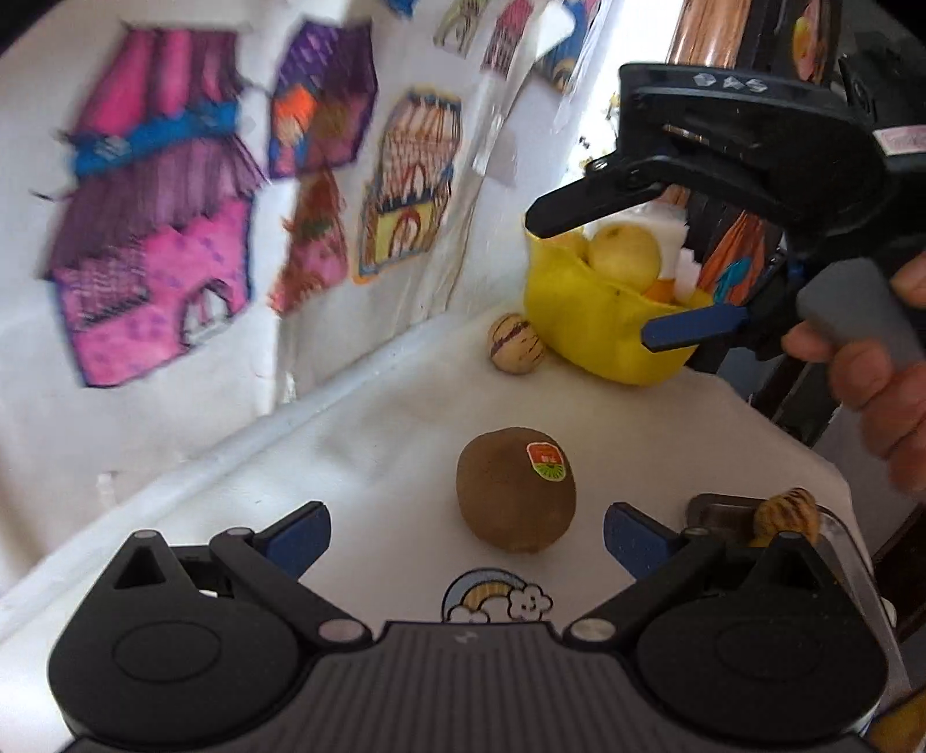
The brown kiwi @ (516, 490) width? Use metres. Format: JSON
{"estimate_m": 0.055}

Report the depth value at the rainbow sticker @ (495, 596). Use metres. Format: JSON
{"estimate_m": 0.180}

is the striped pepino melon @ (514, 344) thinner than 0.02 meters across
Format: JSON
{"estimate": false}

What's the camera's distance to the yellow bowl @ (602, 324)? Use metres. Format: JSON
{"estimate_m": 0.324}

In this picture, how far from the camera is the striped pepino melon @ (514, 344)? Use metres. Format: JSON
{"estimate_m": 0.321}

Compare the depth of the brown kiwi @ (516, 490) and the yellow pear @ (625, 255); which is closer to the camera? Format: JSON
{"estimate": "brown kiwi"}

